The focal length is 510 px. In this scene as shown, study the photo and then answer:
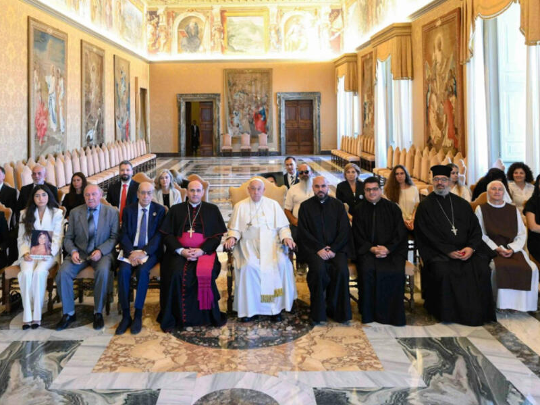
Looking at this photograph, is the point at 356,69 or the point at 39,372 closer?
the point at 39,372

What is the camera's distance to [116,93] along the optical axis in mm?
18424

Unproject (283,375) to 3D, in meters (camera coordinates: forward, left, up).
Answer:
(3.91, -0.11, -1.32)

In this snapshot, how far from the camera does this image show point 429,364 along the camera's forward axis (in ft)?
13.3

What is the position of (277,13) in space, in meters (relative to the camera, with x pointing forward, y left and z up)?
(24.81, -0.37, 9.15)

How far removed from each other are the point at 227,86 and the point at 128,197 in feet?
63.0

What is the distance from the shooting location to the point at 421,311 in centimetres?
527

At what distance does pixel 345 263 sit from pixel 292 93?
2120 cm

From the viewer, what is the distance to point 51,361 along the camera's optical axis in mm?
4139

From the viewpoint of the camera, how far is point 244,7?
24.7m

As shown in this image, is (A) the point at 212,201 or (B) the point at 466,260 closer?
(B) the point at 466,260

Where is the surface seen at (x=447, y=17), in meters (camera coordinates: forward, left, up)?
(10.94, -3.78, 3.93)

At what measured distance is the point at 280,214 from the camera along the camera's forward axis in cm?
540

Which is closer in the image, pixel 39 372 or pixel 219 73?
pixel 39 372

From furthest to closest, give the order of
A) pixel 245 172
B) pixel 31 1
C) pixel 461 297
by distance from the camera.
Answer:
pixel 245 172 → pixel 31 1 → pixel 461 297

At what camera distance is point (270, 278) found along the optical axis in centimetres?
506

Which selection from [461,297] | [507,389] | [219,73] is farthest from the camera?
[219,73]

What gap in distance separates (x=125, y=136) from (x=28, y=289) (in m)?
15.7

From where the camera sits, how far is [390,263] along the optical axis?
5.09 metres

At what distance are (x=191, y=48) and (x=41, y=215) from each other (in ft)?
69.3

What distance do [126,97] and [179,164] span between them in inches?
136

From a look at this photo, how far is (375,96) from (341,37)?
9.56m

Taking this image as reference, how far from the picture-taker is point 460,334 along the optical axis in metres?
4.67
